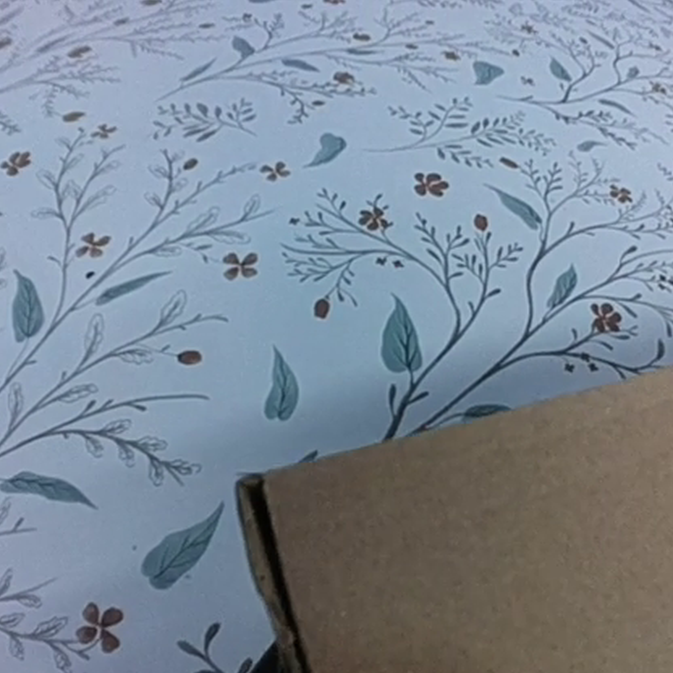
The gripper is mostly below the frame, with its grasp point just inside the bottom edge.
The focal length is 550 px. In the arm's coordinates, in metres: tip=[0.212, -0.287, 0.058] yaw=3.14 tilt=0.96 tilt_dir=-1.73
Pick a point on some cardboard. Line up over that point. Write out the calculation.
Cardboard: pixel (497, 591)
Going straight down, the gripper lands at: (417, 662)
Offset right in the image ≈ 0.002 m
Offset up in the image ≈ 0.009 m
Image right, in the arm's axes = (cos(yaw), sin(yaw)) = (cos(3.14), sin(3.14)) = (-1.000, 0.002)
Image up, in the arm's axes = (-sin(yaw), cos(yaw)) = (-0.002, -1.000)
Move = offset right × image right + offset up × image up = 0.002 × (-1.000, 0.002) + 0.009 × (-0.002, -1.000) = (-0.002, -0.009) m
New position = tip + move = (0.212, -0.287) + (-0.002, -0.009) = (0.210, -0.296) m
Length of the move = √((-0.002)² + (-0.009)²) = 0.009 m
Already lined up (within 0.02 m)? 0.009 < 0.02, so yes
